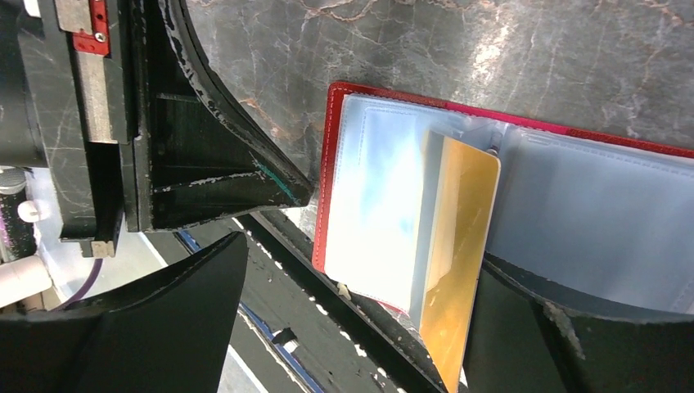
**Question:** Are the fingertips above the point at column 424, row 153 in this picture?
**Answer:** No.

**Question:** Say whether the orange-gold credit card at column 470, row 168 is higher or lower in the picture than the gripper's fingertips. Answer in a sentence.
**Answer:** The orange-gold credit card at column 470, row 168 is higher in the picture.

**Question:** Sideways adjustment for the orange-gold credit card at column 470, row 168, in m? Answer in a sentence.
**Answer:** The off-center distance of the orange-gold credit card at column 470, row 168 from the gripper centerline is 0.039 m right.

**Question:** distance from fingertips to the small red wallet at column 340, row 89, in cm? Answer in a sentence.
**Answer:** Right now, the small red wallet at column 340, row 89 is 7.1 cm from the gripper tips.

